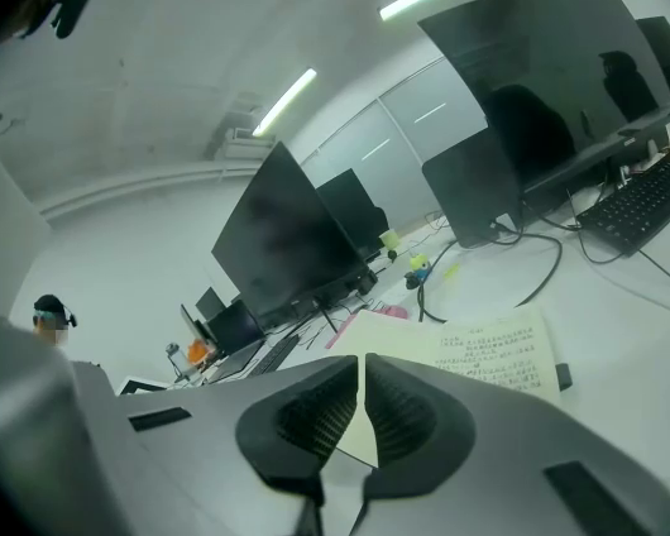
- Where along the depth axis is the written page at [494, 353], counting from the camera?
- 16.7 cm
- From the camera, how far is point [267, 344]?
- 82.3 cm
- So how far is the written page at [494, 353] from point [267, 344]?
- 85.2 cm
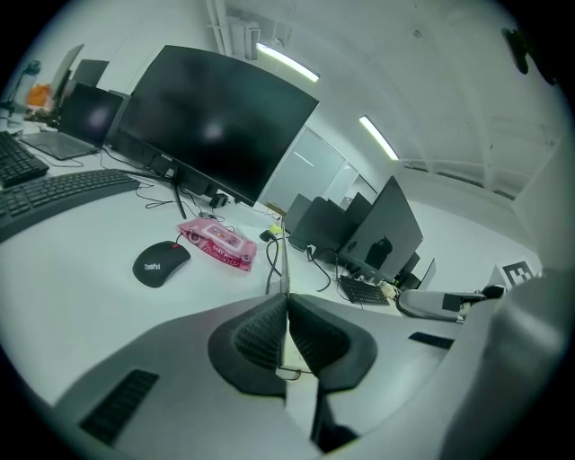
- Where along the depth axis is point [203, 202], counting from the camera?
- 47.2 cm
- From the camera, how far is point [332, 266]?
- 68.0 cm
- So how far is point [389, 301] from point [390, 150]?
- 329.9 cm
